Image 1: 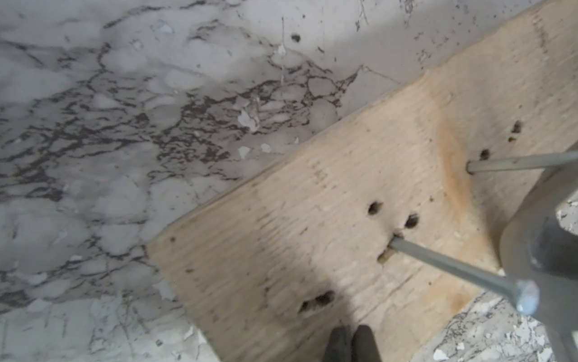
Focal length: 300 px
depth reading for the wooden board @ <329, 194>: 0.09 meters
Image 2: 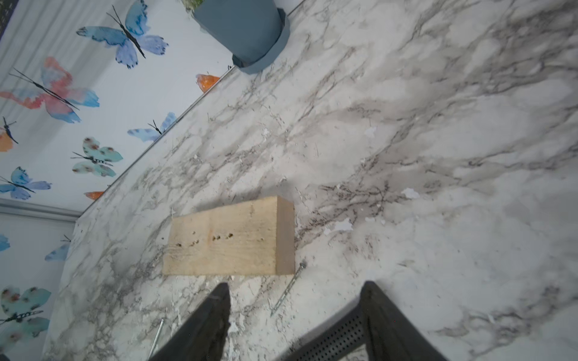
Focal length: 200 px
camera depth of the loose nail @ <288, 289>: 0.23 meters
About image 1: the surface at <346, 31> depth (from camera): 0.13 meters
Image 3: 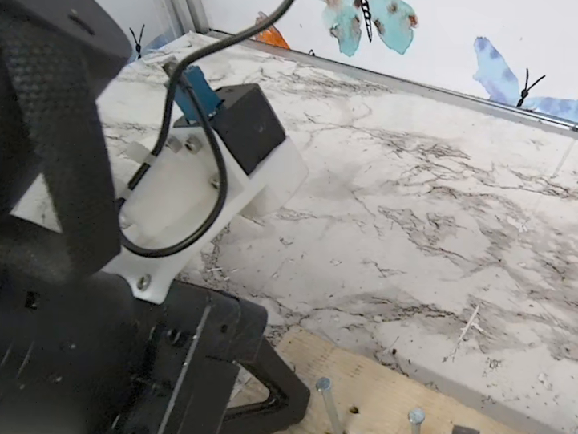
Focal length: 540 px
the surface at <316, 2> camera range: 0.66 meters
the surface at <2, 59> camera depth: 0.13 meters
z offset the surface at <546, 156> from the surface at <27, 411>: 0.27 meters
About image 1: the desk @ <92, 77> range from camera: 0.12 meters
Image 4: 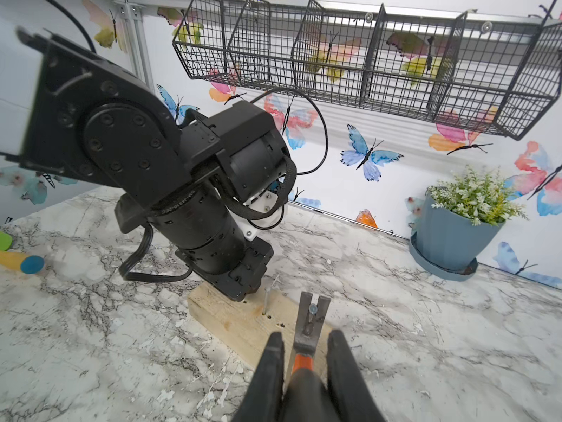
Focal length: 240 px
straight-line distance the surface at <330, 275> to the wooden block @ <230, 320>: 0.21 meters
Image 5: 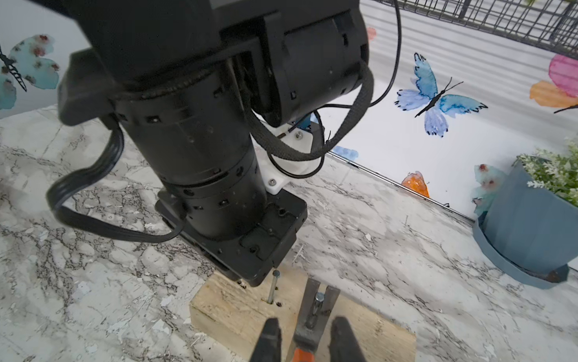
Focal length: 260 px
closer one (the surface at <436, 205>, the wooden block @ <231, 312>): The wooden block @ <231, 312>
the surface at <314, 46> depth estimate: 0.12 meters
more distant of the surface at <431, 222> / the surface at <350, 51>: The surface at <431, 222>
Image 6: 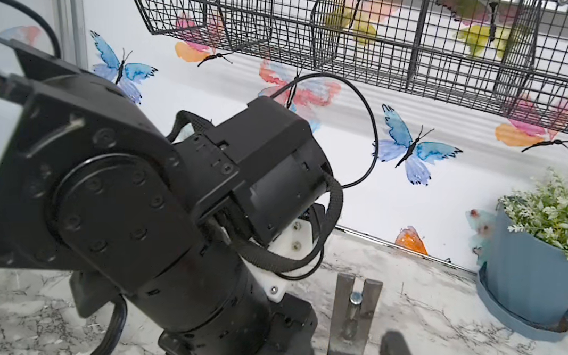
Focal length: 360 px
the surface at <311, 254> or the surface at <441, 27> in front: The surface at <311, 254>
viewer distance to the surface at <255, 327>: 0.23 meters
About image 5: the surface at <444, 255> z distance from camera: 0.38 meters
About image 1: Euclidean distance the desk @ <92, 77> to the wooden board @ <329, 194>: 0.09 meters
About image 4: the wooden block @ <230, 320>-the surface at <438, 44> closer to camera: The wooden block @ <230, 320>
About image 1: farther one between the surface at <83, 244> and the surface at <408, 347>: The surface at <83, 244>
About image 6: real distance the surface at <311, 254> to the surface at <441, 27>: 0.39 meters
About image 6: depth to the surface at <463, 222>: 0.55 meters
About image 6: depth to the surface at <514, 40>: 0.42 meters
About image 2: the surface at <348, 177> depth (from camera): 0.23 meters
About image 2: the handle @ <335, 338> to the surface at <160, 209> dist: 0.40 meters
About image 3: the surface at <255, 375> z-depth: 0.24 meters
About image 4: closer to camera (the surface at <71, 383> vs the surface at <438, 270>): The surface at <71, 383>
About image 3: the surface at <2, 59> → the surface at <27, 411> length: 0.09 meters
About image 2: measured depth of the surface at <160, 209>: 0.42 meters
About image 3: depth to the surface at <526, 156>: 0.45 meters
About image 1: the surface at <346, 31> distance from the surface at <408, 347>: 0.12 meters
